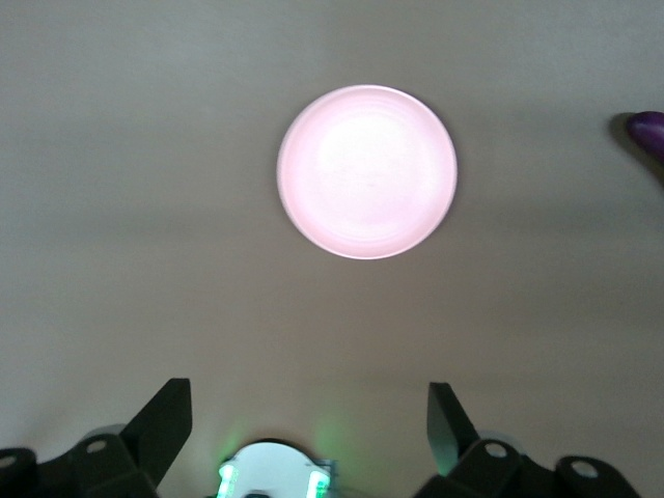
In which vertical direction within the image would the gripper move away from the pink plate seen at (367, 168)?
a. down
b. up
a
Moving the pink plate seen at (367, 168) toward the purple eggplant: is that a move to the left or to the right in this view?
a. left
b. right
b
